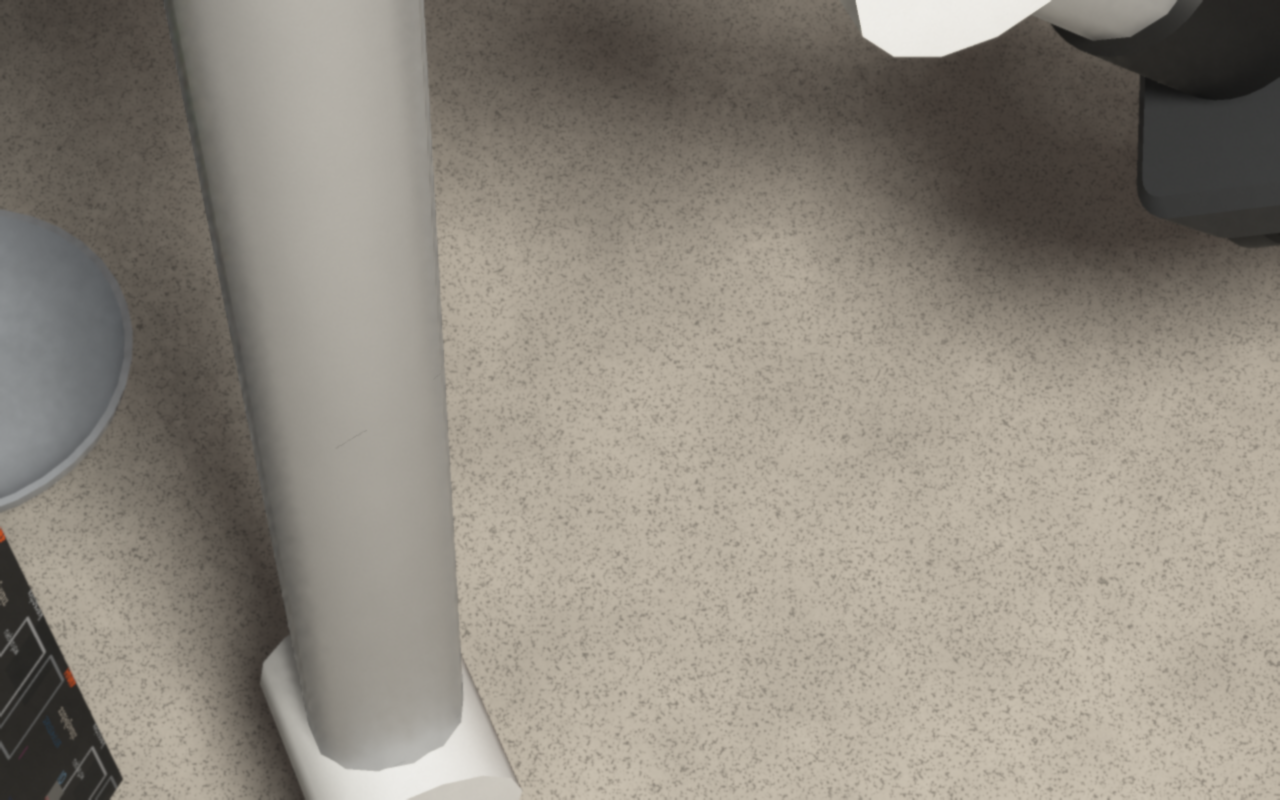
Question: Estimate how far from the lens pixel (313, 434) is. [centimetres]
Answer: 44.6 cm

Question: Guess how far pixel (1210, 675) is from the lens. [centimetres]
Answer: 82.2 cm

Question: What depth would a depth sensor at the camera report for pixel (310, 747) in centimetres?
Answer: 60.2 cm

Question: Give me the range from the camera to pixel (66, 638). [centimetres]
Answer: 82.4 cm

